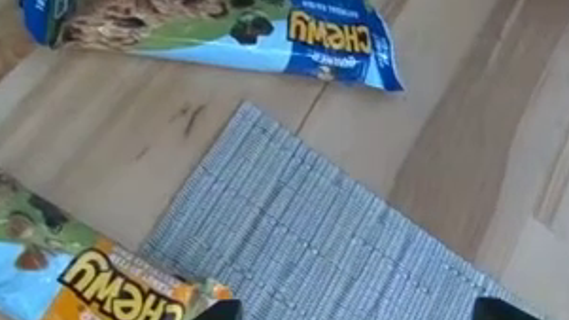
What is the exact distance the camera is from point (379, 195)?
0.719ft

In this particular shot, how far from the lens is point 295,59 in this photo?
213 mm

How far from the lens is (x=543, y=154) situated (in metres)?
0.255

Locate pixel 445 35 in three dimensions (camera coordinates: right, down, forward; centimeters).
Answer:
(6.7, -5.1, 25.8)

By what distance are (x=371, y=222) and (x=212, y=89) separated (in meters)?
0.071

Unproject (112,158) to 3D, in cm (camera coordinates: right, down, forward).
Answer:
(-5.2, 0.0, 19.0)

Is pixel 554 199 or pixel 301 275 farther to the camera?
pixel 554 199

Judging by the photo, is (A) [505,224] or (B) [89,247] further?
(A) [505,224]

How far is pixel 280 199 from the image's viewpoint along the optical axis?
0.205 metres

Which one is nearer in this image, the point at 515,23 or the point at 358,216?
the point at 358,216

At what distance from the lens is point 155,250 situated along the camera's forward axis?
18.4 centimetres

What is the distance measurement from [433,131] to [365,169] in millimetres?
36

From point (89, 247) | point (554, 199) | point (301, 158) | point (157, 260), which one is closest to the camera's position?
point (89, 247)

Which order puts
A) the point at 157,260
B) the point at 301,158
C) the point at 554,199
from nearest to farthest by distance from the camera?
the point at 157,260
the point at 301,158
the point at 554,199

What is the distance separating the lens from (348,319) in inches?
7.80

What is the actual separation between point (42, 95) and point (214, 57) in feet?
0.179

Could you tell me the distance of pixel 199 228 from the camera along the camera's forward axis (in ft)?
0.628

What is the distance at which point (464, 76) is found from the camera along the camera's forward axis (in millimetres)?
254

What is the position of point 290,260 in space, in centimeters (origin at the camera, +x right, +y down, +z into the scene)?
(0.2, 3.3, 19.8)

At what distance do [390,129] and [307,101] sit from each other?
3.4 centimetres

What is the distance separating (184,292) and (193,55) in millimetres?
78

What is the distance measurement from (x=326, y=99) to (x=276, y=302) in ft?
0.252

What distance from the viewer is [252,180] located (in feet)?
0.668
